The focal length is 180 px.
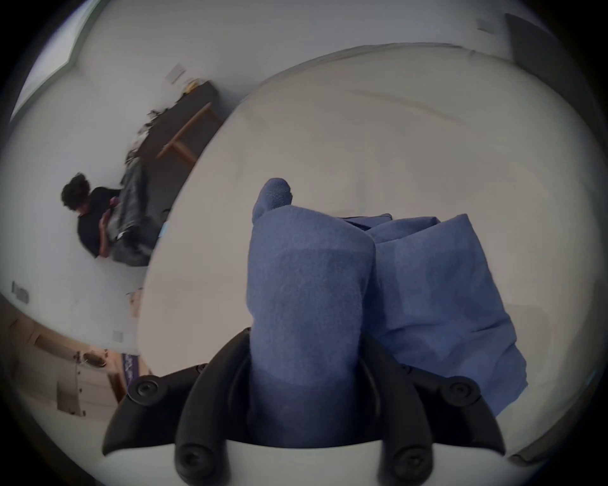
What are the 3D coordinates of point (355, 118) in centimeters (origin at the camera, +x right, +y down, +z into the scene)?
(8.3, -20.3, 23.9)

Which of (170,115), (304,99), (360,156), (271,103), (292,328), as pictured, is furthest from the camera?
(170,115)

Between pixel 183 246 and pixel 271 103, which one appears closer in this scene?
pixel 183 246

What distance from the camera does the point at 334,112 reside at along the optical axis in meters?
0.27

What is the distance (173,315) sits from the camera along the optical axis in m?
0.23

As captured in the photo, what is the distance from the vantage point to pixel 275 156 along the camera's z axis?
277 millimetres

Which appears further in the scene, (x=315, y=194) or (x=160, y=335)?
(x=160, y=335)

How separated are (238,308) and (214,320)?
1.70 inches

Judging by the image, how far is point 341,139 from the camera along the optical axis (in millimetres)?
228

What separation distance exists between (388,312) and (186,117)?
1.18 m

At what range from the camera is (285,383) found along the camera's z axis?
0.195 feet

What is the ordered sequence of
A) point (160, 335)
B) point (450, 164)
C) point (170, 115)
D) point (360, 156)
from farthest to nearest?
point (170, 115) > point (160, 335) > point (360, 156) > point (450, 164)

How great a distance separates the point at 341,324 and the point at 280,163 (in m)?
0.25

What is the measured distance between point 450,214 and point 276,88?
78.3 centimetres

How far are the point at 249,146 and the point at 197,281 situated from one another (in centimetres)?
29.3

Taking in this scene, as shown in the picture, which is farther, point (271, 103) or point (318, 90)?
point (271, 103)

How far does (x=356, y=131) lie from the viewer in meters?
0.22

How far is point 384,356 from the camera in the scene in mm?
66

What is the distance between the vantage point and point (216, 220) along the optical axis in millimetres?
272

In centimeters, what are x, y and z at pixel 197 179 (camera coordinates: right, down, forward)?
(-29.1, -17.4, 41.4)

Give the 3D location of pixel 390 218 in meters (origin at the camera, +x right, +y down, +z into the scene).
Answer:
(0.079, -0.024, 0.152)

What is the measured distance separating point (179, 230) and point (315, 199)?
1.051ft

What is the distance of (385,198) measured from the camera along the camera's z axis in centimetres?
16.2
